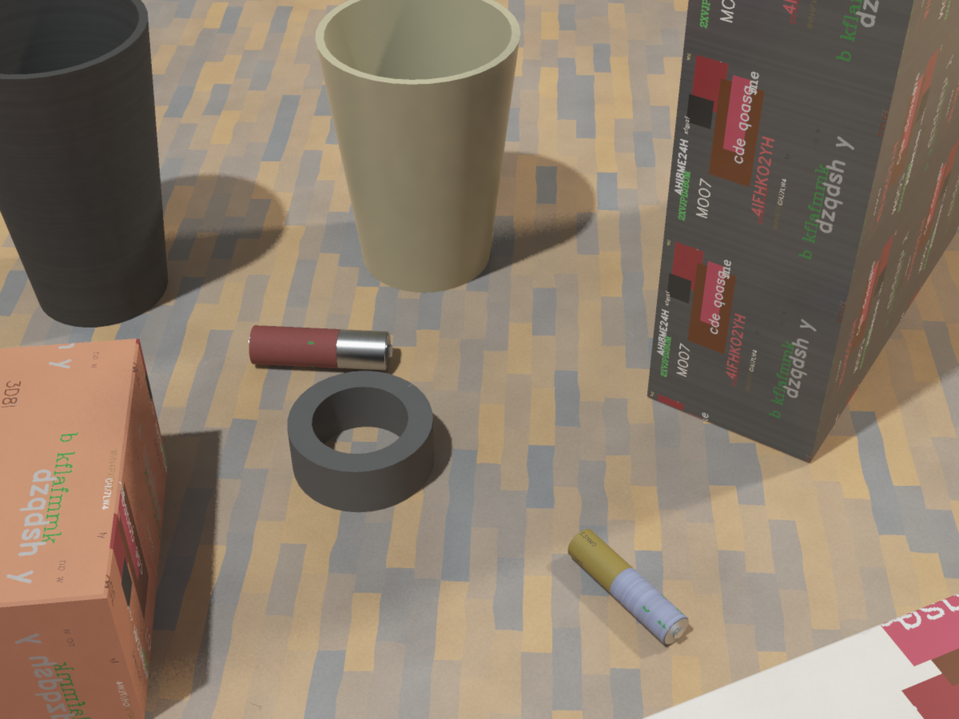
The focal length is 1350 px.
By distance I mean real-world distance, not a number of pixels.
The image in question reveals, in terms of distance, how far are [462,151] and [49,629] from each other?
22.2cm

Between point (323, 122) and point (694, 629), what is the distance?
320 millimetres

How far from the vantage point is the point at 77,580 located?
1.139 feet

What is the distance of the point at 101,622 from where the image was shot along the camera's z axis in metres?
0.350

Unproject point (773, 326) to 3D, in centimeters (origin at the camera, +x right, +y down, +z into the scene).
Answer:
(9.4, -1.1, 43.1)

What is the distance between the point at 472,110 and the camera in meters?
0.470

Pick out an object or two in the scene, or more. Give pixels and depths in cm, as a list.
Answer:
- battery (628, 586): 40.5 cm

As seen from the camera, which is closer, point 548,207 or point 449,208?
point 449,208

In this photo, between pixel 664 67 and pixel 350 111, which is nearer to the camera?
pixel 350 111

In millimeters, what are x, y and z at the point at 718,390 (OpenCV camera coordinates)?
(82, 11, 460)

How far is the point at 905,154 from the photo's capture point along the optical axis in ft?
1.333

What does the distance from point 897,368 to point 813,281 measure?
3.90 inches

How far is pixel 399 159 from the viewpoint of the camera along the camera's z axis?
0.479 metres

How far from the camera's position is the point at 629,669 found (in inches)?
15.52

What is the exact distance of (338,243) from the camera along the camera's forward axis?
552 mm

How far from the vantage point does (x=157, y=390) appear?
486 mm

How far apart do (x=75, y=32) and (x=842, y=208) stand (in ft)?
0.929

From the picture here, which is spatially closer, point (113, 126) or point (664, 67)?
point (113, 126)
